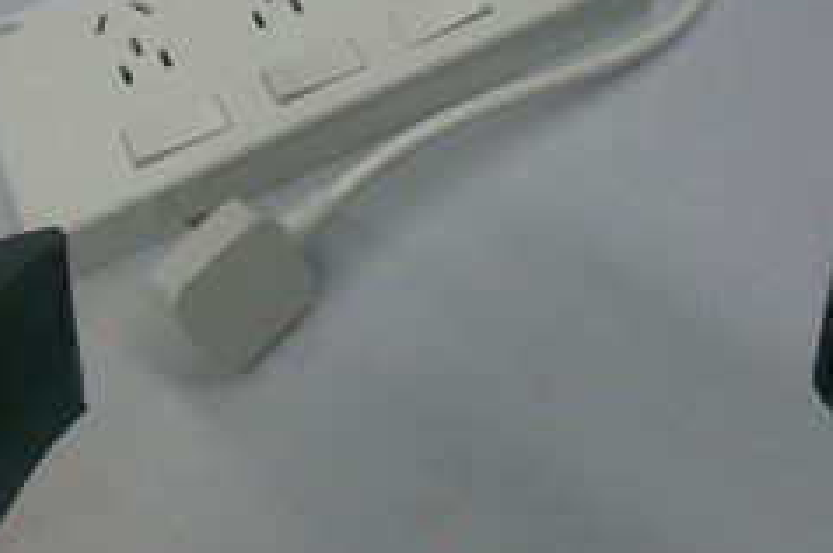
**Question:** Is it false that the plug at (x=232, y=281) sits right of the photo's centre?
1: yes
2: no
**Answer:** 1: yes

**Question:** Standing equally far from each, which of the plug at (x=232, y=281) or the power strip at (x=218, y=68) would call for the shorter focal length to fill the shot?
1: the power strip
2: the plug
**Answer:** 1: the power strip

**Question:** Suppose the image is mirrored so that its left and right trade places. Is the plug at (x=232, y=281) then on the left or right side?
1: left
2: right
**Answer:** 2: right

